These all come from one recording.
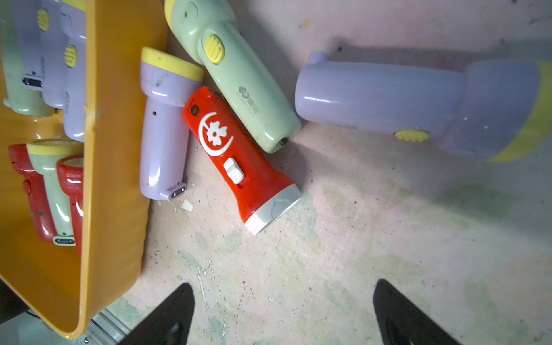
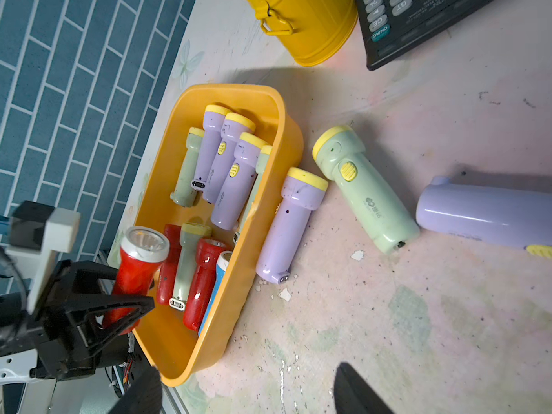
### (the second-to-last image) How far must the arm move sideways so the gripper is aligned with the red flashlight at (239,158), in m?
I'd say 0.030 m left.

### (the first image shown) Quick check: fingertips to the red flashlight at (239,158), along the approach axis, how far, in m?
0.073 m in the pointing direction.

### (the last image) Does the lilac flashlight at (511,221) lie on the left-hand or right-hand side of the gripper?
My answer: right.

